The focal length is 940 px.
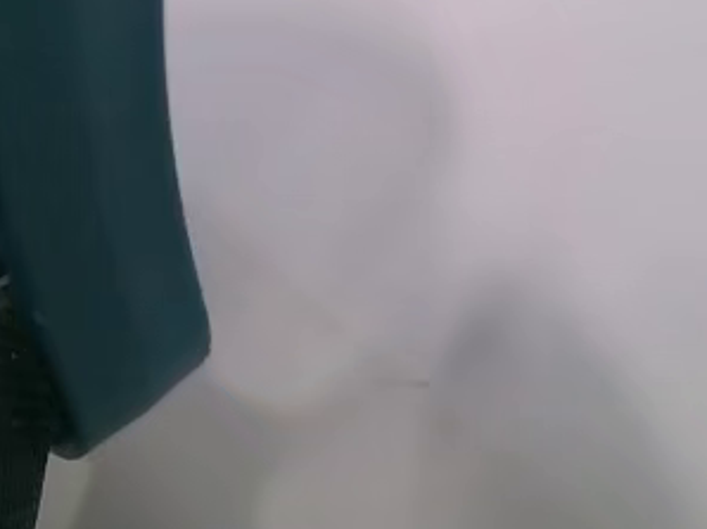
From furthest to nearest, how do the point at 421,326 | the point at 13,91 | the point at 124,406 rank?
the point at 421,326 > the point at 124,406 > the point at 13,91

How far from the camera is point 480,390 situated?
0.127 m

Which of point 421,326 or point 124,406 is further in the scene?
point 421,326

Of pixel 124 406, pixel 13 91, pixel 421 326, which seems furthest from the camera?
pixel 421 326

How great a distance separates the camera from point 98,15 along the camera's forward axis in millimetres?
68

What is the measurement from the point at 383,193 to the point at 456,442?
45 millimetres

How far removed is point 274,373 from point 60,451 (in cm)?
3.7

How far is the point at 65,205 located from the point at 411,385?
64 millimetres

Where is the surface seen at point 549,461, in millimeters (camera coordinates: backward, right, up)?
(-121, 24, -24)

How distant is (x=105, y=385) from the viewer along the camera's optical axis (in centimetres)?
9.0

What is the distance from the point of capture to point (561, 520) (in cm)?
11.5

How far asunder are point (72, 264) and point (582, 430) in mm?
73

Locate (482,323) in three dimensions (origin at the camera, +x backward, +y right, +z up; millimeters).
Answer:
(-135, 18, -8)

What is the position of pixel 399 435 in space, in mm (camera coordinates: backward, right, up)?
(-122, 6, -22)

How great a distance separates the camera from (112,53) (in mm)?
70

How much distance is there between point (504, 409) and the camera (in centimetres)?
12.6

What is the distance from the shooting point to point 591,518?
11.5 cm

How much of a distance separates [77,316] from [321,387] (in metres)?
0.050

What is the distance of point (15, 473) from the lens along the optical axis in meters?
0.075

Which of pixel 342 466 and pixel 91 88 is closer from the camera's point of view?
pixel 91 88

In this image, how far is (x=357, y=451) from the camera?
0.119 meters

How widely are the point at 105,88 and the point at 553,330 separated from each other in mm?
82
